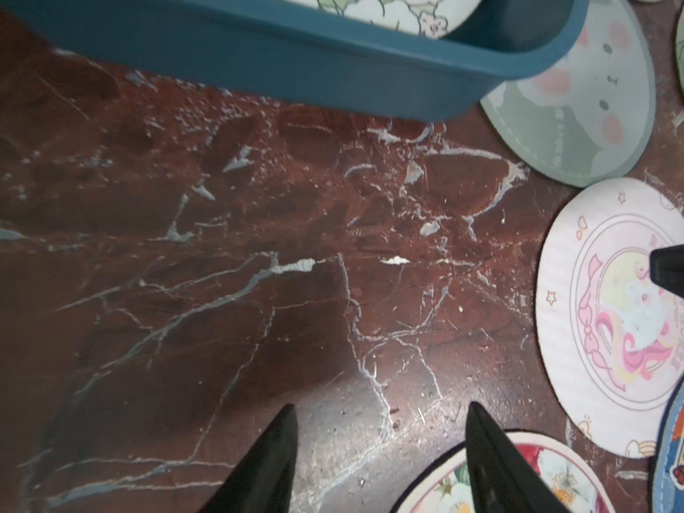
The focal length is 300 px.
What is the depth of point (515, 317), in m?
0.184
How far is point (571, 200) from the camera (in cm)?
20.4
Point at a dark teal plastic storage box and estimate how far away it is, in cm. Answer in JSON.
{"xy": [212, 33], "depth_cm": 9.5}
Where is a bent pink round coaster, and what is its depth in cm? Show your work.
Location: (621, 335)
Edge pixels: (590, 187), (656, 439)
Apparent span = √((656 − 590)² + (439 − 187)²) = 260 px
Actual span ≈ 17.1 cm
Distance from the camera = focal length × actual span ÷ apparent span = 300 × 17.1 ÷ 260 = 19.7 cm
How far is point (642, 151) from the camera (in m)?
0.231
